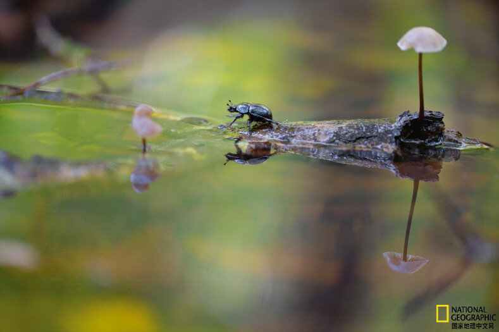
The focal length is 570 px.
Of the two, the pale pink mushroom @ [420, 47] and the thin twig @ [73, 71], which is closest to the camera? Use a full sentence. Between the thin twig @ [73, 71] and the pale pink mushroom @ [420, 47], the nearer to the camera turns out to be the pale pink mushroom.
How far apart, point to point, are the thin twig @ [73, 71] and point [227, 42]? Roughly is fine. Use a full sentence. The distance of the thin twig @ [73, 71] from point [227, 42] is about 97 mm.
The black beetle @ [251, 112] is how far from the camera? Roughly is fine. Use a full sentence. In this image, the depth of the black beetle @ [251, 112] is roughly 207 mm.
